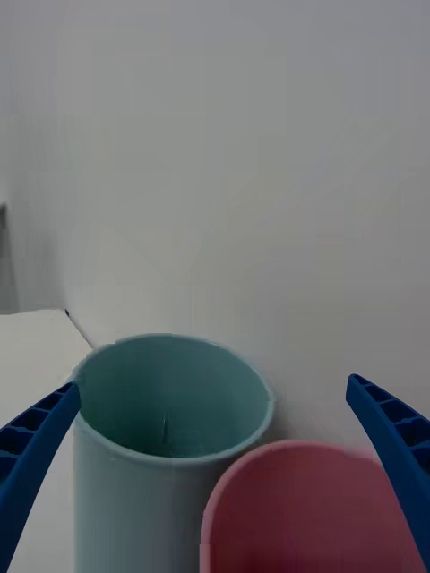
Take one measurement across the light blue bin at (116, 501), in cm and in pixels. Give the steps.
Real size ≈ 12.5 cm
Edge pixels: (73, 453), (243, 453)
Apparent size = 243 − 73 = 170 px
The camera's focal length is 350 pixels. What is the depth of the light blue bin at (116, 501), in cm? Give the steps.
Depth = focal length × real size ÷ apparent size = 350 × 12.5 ÷ 170 = 25.7 cm
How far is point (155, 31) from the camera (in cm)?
40.5
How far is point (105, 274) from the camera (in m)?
0.616
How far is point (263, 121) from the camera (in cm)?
30.1
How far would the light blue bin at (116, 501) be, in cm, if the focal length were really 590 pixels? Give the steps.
Depth = focal length × real size ÷ apparent size = 590 × 12.5 ÷ 170 = 43.4 cm
